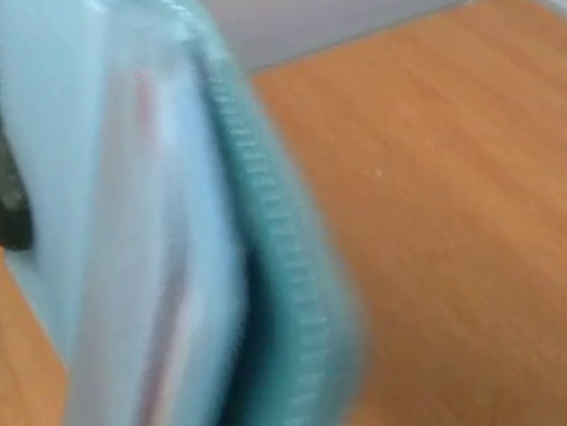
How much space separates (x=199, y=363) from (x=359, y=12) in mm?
888

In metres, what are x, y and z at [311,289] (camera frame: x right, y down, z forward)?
(0.003, 0.008, 0.079)

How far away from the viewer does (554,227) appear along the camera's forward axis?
0.619 m

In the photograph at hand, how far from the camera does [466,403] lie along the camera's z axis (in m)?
0.503

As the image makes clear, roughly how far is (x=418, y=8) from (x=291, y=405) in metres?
0.950

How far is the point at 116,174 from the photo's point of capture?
12.3 centimetres

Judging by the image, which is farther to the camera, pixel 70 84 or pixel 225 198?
pixel 70 84

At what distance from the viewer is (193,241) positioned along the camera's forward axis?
8.9cm

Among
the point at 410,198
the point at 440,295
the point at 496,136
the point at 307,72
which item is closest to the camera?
the point at 440,295

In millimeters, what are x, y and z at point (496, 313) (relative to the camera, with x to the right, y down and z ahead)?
(149, 71, 557)

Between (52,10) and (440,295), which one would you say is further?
(440,295)

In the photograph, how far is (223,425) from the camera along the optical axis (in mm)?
90

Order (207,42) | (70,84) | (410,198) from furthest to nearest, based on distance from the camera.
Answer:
(410,198)
(70,84)
(207,42)

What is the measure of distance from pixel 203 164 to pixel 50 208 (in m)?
0.087

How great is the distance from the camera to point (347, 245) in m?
0.615

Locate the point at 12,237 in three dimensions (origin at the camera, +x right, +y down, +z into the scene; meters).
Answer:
(-0.065, 0.006, 0.185)

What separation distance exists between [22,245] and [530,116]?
619 millimetres

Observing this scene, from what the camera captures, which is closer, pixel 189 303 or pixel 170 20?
pixel 189 303

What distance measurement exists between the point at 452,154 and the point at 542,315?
189 mm

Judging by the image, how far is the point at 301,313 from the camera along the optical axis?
0.079 metres

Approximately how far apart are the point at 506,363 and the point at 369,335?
0.092 metres

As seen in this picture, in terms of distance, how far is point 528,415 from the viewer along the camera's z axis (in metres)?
0.495

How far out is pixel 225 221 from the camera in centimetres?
8.9
